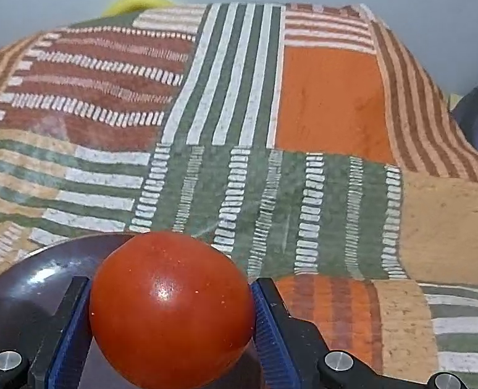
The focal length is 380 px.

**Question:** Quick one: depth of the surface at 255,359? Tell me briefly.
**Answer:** 18.1 centimetres or so.

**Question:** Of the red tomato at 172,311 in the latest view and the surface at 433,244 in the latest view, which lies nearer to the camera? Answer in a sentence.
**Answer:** That would be the red tomato at 172,311 in the latest view.

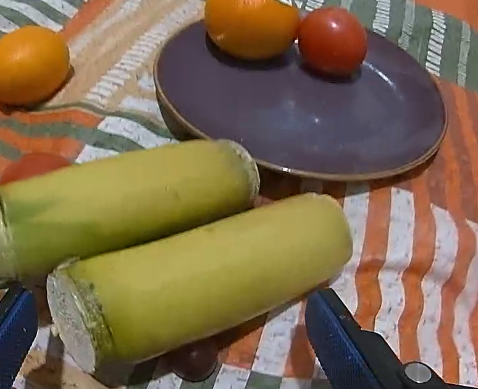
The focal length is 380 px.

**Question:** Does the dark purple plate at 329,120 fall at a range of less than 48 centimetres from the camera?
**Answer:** Yep.

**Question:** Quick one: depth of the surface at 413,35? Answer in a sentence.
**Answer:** The surface at 413,35 sits about 33.9 centimetres away.

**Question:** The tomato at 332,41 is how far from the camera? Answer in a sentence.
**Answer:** The camera is 23.6 centimetres from the tomato at 332,41.

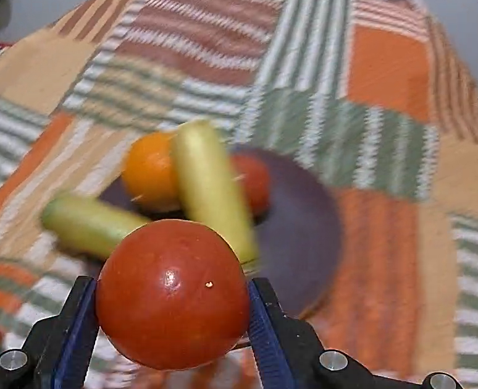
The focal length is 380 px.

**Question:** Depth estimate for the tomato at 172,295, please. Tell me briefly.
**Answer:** Looks like 9.8 centimetres.

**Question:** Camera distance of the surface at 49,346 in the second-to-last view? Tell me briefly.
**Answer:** Maybe 12.4 centimetres.

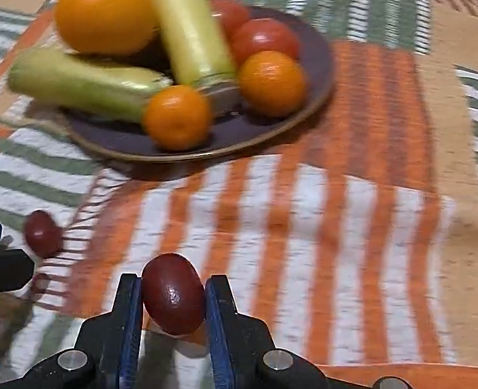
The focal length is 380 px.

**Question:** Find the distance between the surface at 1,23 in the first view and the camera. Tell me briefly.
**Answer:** Somewhere near 107.2 centimetres.

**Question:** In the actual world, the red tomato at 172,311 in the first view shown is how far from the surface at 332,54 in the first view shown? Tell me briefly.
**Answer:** Best guess: 41.0 centimetres.

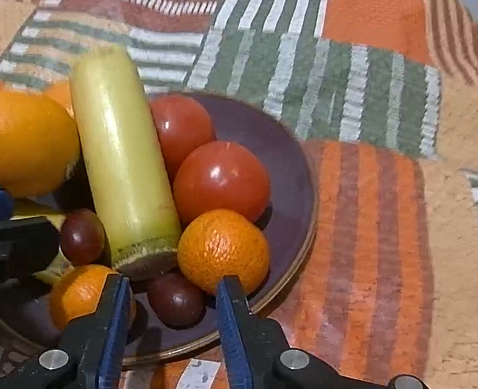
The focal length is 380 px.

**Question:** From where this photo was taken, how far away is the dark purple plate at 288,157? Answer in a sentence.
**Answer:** It's 21.3 centimetres away.

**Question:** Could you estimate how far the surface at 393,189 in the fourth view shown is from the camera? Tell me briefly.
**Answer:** Close to 17.0 centimetres.

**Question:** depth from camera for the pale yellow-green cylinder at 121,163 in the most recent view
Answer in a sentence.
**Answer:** The depth is 16.0 centimetres.

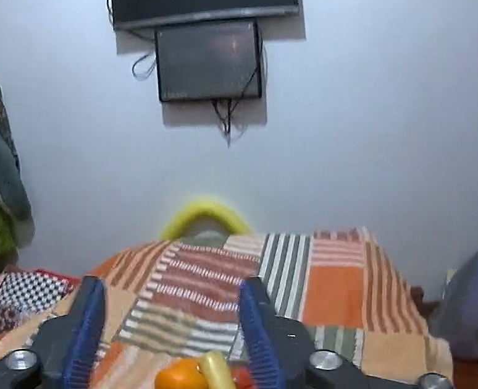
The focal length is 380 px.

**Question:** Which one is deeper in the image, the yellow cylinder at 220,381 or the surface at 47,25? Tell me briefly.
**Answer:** Looks like the surface at 47,25.

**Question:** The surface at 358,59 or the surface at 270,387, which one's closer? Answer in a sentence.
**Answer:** The surface at 270,387 is closer.

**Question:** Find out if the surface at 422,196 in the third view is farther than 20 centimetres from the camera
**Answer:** Yep.

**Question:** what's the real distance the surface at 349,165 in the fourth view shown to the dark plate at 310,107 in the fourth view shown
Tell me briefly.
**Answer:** Around 3.8 centimetres, point to point.

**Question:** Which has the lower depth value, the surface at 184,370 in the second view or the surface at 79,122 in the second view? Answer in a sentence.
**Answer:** The surface at 184,370 in the second view is nearer the lens.

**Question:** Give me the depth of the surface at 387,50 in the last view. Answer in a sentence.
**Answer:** The surface at 387,50 in the last view sits about 134.8 centimetres away.

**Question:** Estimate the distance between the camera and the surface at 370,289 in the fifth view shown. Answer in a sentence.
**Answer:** It's 16.9 centimetres away.

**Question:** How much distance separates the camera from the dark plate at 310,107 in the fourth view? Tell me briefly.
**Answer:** Approximately 20.7 centimetres.

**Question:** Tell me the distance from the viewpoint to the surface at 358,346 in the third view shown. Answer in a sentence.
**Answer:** The camera is 22.2 centimetres from the surface at 358,346 in the third view shown.

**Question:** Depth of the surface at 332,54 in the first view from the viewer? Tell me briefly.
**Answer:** Approximately 42.6 centimetres.

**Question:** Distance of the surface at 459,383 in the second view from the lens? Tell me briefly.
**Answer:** 13.3 centimetres or so.

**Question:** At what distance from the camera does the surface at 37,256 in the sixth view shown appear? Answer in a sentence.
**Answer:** I'd estimate 174.0 centimetres.

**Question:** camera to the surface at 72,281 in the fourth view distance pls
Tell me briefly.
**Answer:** Close to 15.8 centimetres.

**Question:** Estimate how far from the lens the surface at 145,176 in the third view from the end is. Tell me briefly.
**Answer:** 20.9 centimetres or so.

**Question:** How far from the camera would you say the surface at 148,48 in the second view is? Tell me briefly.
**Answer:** Close to 25.7 centimetres.

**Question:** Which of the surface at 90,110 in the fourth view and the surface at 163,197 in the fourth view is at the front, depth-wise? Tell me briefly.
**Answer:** the surface at 163,197 in the fourth view

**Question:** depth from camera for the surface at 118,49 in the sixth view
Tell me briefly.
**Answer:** 145.3 centimetres.

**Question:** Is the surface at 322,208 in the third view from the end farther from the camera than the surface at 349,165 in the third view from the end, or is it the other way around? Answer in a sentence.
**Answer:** The surface at 349,165 in the third view from the end is further.

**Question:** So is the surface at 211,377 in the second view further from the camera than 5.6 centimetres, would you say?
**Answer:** Yep.

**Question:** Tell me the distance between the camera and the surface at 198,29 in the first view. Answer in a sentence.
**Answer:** The camera is 45.1 centimetres from the surface at 198,29 in the first view.

